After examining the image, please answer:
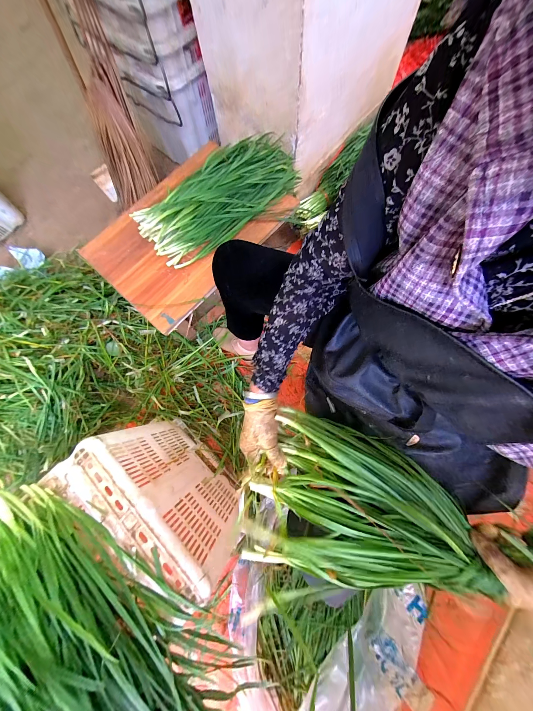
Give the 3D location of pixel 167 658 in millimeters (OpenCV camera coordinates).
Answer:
(-160, 493, 374)

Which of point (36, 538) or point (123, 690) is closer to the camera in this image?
point (123, 690)

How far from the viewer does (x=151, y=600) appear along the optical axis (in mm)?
390

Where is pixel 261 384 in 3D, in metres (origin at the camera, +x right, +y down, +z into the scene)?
(-0.007, 0.046, 0.362)

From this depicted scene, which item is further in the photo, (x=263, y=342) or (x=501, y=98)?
(x=263, y=342)

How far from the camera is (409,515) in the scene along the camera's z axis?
1.050 feet

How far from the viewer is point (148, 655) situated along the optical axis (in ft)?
1.20

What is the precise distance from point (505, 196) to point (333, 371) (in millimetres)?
295

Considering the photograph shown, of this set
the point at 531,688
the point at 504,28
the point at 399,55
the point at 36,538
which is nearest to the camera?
the point at 504,28

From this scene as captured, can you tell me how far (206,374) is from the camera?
81.6 cm

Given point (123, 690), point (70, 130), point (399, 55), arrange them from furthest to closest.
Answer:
point (70, 130) → point (399, 55) → point (123, 690)

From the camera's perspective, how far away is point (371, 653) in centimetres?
49.0

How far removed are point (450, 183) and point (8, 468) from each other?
4.028 feet

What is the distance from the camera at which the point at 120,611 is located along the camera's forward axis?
0.39 m

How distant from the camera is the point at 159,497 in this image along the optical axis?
1.559 feet

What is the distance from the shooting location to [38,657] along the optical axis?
316mm

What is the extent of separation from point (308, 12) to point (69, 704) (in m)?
1.21

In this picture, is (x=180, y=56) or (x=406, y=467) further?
(x=180, y=56)

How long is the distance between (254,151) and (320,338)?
581 millimetres

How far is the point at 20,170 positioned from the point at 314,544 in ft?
5.29

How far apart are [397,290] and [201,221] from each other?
565 mm

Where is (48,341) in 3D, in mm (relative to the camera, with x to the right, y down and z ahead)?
(-670, -44, 708)

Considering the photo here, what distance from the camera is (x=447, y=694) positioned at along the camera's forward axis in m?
0.53
